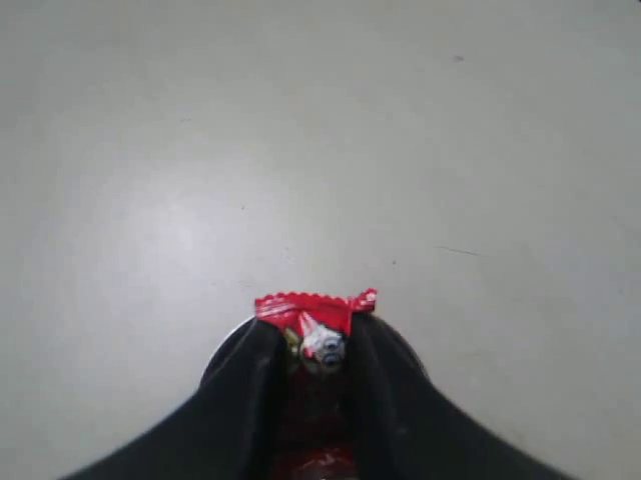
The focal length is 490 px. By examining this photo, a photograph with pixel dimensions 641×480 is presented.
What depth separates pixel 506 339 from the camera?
233 millimetres

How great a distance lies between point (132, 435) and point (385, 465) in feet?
0.57

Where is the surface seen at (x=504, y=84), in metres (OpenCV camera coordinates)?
(0.133, -0.097, 0.357)

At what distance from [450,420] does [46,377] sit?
0.21m

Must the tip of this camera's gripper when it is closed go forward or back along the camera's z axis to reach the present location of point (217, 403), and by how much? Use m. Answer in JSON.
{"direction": "back", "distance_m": 0.042}

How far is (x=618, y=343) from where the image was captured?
0.763ft

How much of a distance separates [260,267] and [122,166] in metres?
0.12

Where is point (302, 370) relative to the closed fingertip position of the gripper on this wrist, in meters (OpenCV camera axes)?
(-0.003, 0.001, -0.014)

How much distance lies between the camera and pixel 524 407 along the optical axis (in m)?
0.21

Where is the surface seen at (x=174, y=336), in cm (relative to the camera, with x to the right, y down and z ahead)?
(-6.8, 5.5, 23.3)

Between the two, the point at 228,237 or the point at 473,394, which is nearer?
the point at 473,394

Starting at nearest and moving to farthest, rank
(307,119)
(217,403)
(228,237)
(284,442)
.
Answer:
(217,403) → (284,442) → (228,237) → (307,119)

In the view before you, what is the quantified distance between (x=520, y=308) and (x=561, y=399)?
0.146ft

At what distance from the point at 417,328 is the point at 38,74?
1.058 feet

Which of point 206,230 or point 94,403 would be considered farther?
point 206,230

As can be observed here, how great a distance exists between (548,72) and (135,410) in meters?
0.35

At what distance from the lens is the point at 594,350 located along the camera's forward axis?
0.23m

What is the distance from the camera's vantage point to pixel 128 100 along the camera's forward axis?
1.129ft

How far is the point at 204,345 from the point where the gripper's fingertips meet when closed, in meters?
0.12

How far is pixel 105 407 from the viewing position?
0.697 feet

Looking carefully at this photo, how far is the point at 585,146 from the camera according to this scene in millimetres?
317

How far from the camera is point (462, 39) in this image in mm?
395

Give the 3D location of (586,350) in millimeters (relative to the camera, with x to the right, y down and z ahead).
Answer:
(124, 61, 230)

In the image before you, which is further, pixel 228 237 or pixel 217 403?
pixel 228 237

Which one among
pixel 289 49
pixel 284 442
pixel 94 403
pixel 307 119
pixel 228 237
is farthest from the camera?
pixel 289 49

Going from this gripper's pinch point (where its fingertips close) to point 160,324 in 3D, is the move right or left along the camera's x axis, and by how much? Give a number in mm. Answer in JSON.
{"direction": "left", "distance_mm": 75}

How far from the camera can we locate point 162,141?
318mm
